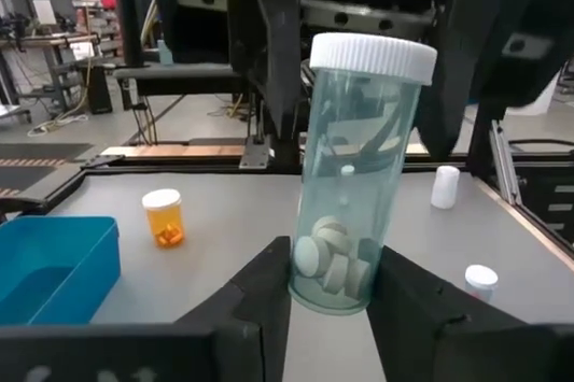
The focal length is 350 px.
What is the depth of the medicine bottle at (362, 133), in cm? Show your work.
Physical span: about 6.5 cm
Endpoints: (337, 314), (376, 36)
Span in the image = sqrt((376 - 337)^2 + (314 - 36)^2) = 281 px
Depth = focal length * physical span / span in the image = 350 * 6.5 / 281 = 8.1 cm
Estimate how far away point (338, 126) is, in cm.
7.8
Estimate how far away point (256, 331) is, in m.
0.056
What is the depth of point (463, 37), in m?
0.124
